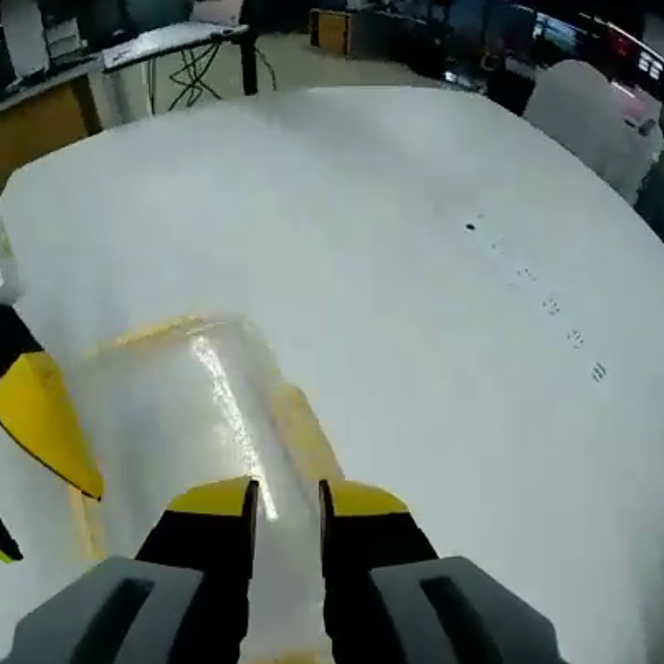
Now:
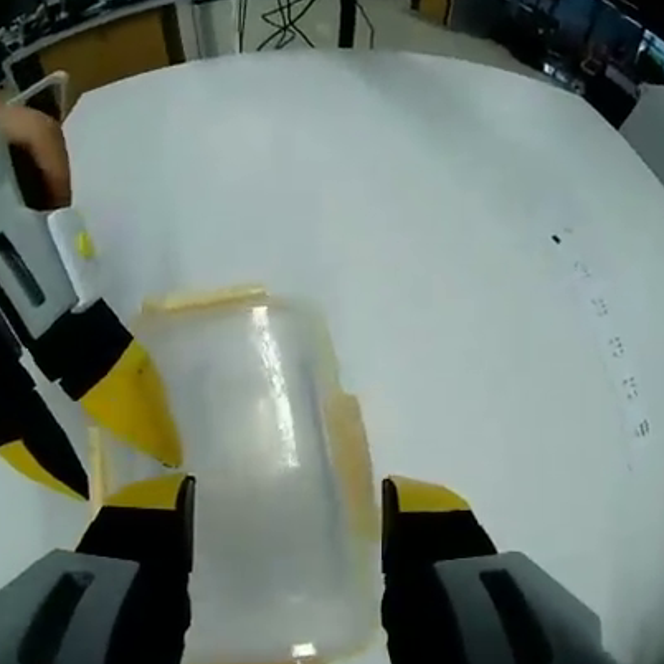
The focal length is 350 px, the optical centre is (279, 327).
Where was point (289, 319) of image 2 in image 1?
[229, 338]
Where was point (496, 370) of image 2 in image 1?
[439, 350]
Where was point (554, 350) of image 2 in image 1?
[493, 321]
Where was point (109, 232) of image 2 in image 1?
[51, 291]
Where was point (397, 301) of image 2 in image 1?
[329, 308]
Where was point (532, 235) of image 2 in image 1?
[451, 228]
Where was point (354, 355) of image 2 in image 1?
[297, 363]
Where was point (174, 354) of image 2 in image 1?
[126, 393]
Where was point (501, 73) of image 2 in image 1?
[402, 90]
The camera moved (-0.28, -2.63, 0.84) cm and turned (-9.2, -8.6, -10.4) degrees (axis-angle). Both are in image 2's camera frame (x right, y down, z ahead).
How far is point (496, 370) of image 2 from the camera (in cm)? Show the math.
In image 1: (439, 350)
Lens distortion: too large to triangulate
Estimated depth ≈ 21.4 cm
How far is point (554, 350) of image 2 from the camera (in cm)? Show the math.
In image 1: (493, 321)
Lens distortion: too large to triangulate
Estimated depth ≈ 21.8 cm
